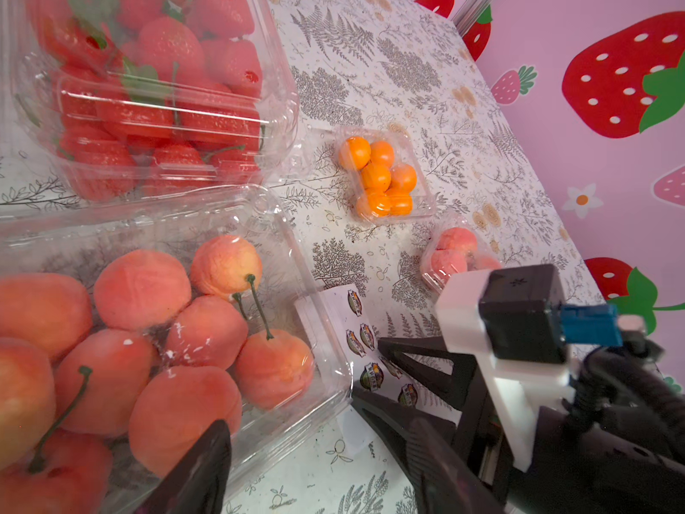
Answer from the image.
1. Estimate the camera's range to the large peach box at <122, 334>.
12.7 centimeters
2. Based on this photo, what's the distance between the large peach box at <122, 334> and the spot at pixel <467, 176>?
46.5 centimeters
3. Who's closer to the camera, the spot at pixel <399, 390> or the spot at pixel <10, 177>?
The spot at pixel <10, 177>
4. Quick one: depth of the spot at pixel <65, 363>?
11.3 centimeters
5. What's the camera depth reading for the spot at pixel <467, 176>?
45.7 centimeters
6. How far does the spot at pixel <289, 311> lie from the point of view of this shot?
21.4 centimeters
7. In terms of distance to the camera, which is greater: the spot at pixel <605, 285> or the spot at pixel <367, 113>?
The spot at pixel <605, 285>
